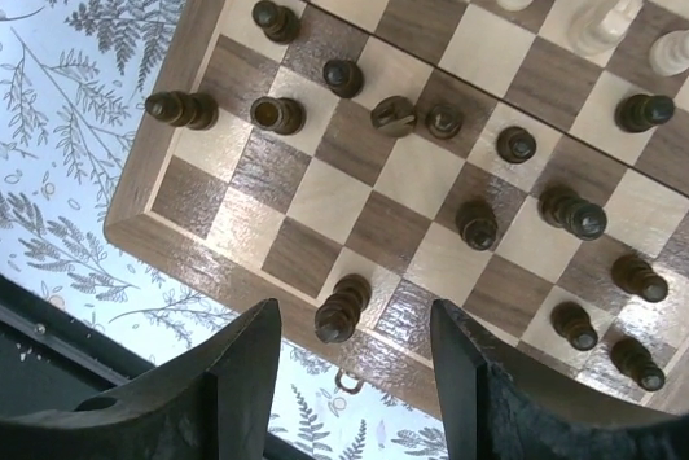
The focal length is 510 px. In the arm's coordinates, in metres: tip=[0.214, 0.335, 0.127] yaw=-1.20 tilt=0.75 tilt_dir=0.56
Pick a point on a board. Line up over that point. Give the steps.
Board: pixel (171, 228)
Spot straight below the gripper: (386, 265)
Gap right in the picture ≈ -0.105 m
Gap up in the picture ≈ 0.017 m
Picture right, in the arm's axes = (cos(yaw), sin(yaw)) = (cos(-1.20), sin(-1.20)) = (0.362, -0.932)
Picture up, in the arm's axes = (-sin(yaw), cos(yaw)) = (0.932, 0.362)
Move = gap right × picture right + gap up × picture up = -0.105 × (0.362, -0.932) + 0.017 × (0.932, 0.362) = (-0.022, 0.104) m
Goal = tip + move = (0.214, 0.335) + (-0.022, 0.104) = (0.192, 0.439) m
Distance to move = √((-0.022)² + 0.104²) = 0.106 m
Lined up already (within 0.02 m)? 0.106 ≥ 0.02, so no
